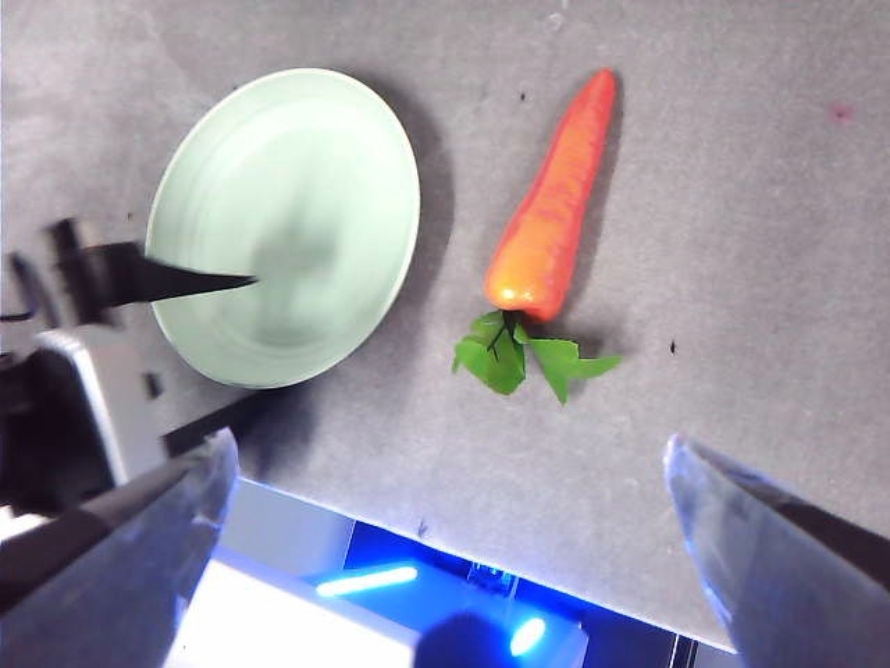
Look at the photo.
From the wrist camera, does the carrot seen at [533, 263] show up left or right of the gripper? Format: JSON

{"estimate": "right"}

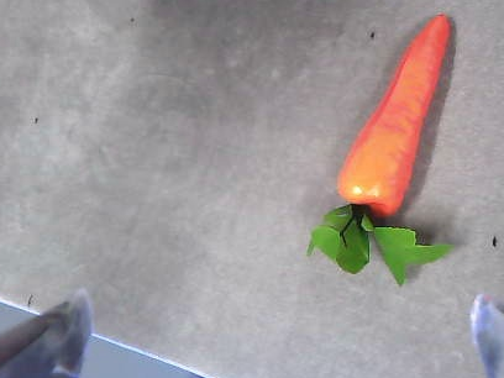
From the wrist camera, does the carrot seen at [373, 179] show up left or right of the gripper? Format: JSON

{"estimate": "right"}

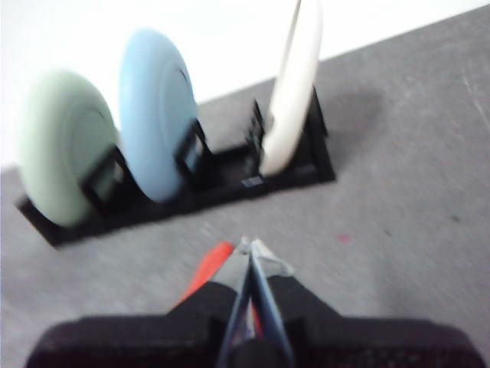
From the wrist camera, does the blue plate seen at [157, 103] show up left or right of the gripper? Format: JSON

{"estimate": "left"}

